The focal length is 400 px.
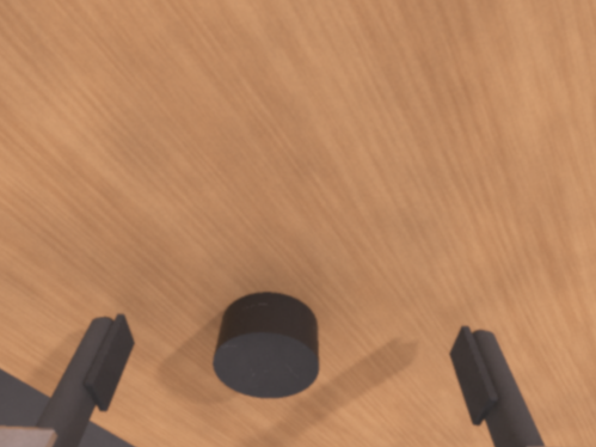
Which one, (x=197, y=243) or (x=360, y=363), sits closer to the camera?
(x=197, y=243)

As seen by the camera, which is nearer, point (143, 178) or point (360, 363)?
point (143, 178)

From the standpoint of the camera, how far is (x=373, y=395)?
161 mm

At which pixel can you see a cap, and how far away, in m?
[268,346], 0.118 m

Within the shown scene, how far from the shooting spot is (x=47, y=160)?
0.340 feet

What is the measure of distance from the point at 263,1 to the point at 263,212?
52 millimetres

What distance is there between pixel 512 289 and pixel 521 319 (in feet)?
0.05

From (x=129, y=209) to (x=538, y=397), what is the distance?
170 mm

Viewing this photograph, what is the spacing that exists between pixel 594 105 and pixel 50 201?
0.14m

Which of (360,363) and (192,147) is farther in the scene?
(360,363)

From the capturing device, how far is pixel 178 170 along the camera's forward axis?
0.10 metres

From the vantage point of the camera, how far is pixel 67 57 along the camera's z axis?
0.294 feet

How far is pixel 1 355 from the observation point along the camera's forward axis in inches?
5.90

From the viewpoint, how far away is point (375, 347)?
144mm

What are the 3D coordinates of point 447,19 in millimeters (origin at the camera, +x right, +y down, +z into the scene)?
(31, -43, 85)

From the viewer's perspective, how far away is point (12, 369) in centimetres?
15.5

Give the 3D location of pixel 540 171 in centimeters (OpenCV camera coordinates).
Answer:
(6.3, -1.3, 10.4)

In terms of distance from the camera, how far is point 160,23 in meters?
0.09
